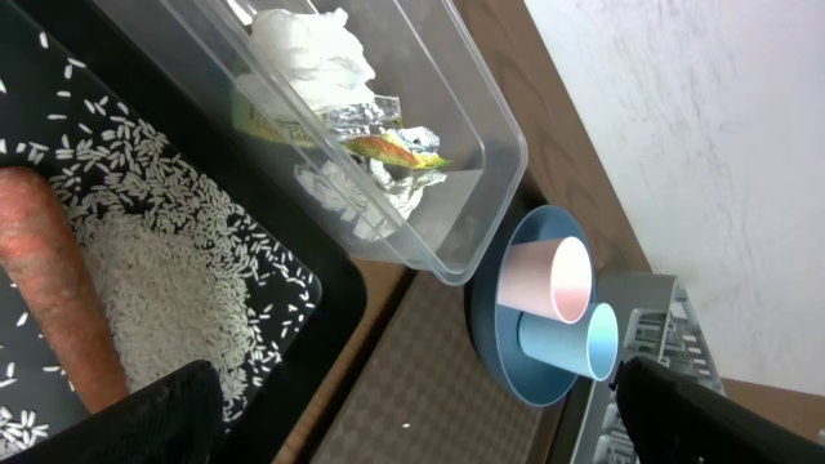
Lateral offset direction of the blue plate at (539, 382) relative to the TCP: left or right?
[A] left [B] right
[B]
You're trying to reach the carrot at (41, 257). Move left or right?
[A] left [B] right
[A]
By how much should the gripper move forward to bring its tips level with the blue plate?
[A] 11.8 cm [B] 25.9 cm
[B]
To aim the TCP right at the blue plate, is that up or down in the image?
[A] up [B] down
[B]
Gripper needs to go left or right to reach the light blue cup?
[A] right [B] left
[A]
Distance the end effector must still advance to come level with the carrot?
[A] 12.1 cm [B] 27.4 cm [C] 8.1 cm [D] 18.2 cm
[C]
Distance the end effector must still advance to come level with the light blue cup?
[A] 5.9 cm [B] 47.8 cm [C] 23.8 cm [D] 11.9 cm
[C]
